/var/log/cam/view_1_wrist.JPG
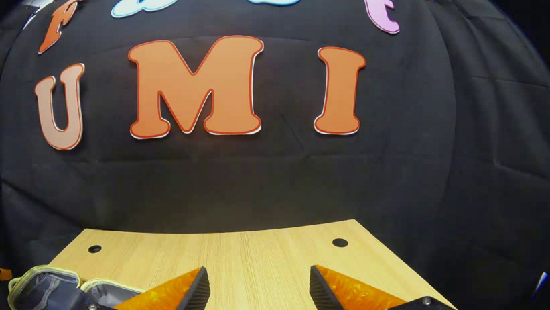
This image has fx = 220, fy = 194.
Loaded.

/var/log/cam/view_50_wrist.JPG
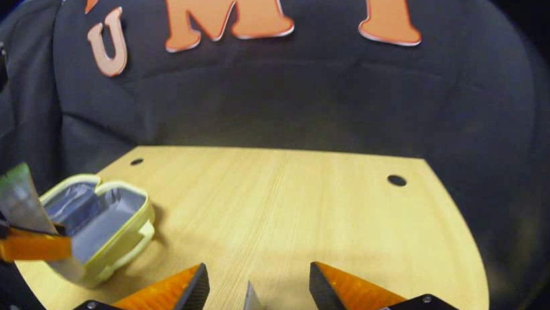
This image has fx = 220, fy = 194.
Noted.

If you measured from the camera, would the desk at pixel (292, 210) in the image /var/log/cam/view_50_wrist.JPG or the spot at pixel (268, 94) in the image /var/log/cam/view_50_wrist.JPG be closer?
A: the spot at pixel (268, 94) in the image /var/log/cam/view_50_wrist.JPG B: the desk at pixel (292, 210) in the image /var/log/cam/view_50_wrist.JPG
B
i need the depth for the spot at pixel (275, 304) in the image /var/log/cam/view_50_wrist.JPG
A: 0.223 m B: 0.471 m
A
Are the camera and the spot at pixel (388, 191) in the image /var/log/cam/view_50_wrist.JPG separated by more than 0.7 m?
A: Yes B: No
B
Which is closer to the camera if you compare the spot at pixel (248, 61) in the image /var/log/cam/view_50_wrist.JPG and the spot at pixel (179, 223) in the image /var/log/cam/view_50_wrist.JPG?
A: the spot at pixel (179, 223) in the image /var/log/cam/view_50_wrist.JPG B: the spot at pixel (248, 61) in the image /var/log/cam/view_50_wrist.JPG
A
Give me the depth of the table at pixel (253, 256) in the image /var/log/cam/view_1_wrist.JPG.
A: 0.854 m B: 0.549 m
B
